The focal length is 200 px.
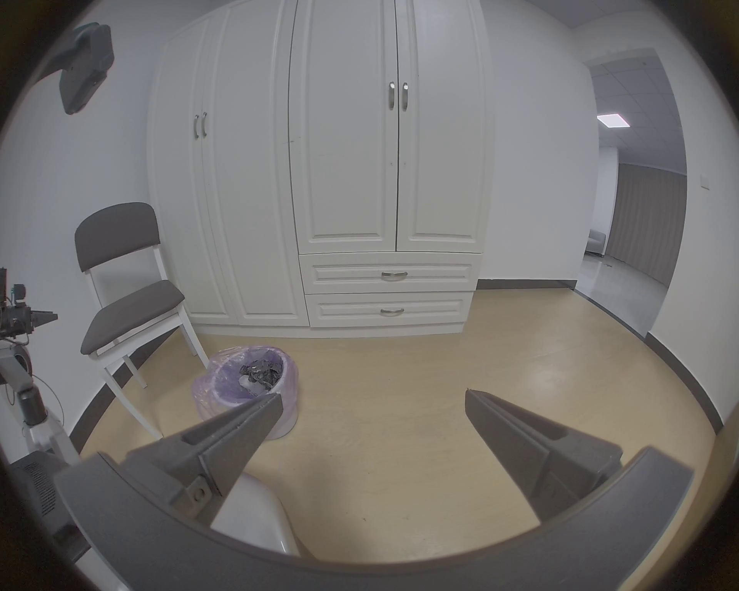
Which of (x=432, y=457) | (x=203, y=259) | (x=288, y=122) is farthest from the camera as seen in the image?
(x=203, y=259)

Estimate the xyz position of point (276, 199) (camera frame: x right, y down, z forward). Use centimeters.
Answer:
(-36.2, -37.1, 68.3)

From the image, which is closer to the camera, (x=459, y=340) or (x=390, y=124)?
(x=390, y=124)

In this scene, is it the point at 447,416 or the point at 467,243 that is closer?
the point at 447,416

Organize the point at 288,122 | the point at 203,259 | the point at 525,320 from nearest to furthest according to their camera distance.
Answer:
the point at 288,122
the point at 203,259
the point at 525,320

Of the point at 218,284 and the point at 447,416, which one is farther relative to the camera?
the point at 218,284

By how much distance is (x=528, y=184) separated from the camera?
44.01 inches

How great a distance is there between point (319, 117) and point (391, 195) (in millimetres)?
397

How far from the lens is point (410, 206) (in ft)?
2.37

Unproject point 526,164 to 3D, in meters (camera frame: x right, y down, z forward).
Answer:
(1.142, -0.957, 1.051)

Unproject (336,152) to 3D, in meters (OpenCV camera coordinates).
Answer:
(-0.119, -0.516, 0.617)

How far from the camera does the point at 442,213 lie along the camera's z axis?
732 millimetres

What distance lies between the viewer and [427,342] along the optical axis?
0.98 m

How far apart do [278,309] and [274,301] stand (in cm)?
4.4

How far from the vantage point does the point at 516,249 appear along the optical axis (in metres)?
1.36

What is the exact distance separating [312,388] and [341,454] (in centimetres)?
28.9

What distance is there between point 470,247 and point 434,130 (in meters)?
0.49

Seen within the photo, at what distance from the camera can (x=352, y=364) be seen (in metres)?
0.84

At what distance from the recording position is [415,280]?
858 mm

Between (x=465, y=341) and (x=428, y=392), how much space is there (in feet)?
1.34

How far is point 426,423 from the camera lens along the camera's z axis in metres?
0.59

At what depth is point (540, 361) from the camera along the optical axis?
78.7 centimetres

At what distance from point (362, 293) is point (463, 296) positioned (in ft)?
1.59
